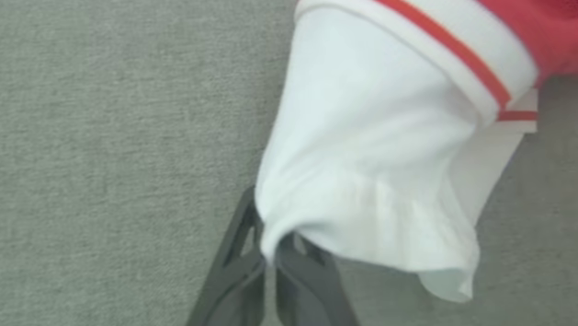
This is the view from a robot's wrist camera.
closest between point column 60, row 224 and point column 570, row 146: Point column 60, row 224.
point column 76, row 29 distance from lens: 0.207m.
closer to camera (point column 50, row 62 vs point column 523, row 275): Point column 523, row 275.
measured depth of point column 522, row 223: 0.177m.
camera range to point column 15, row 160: 0.166m.
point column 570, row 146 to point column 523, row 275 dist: 0.069m.
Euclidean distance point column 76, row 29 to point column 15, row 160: 0.075m.
